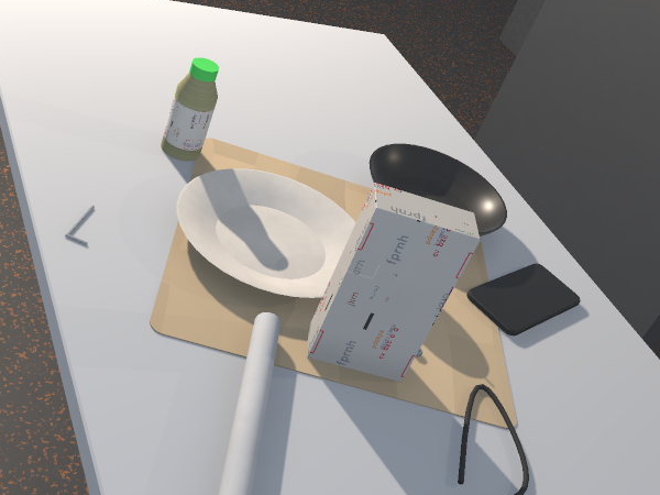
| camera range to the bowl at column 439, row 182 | 46.5 inches |
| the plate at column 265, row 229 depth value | 38.5 inches |
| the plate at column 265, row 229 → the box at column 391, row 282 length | 9.0 inches |
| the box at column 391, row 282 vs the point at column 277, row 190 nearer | the box at column 391, row 282 |
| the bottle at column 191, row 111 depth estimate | 39.2 inches |
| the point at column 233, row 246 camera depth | 36.7 inches |
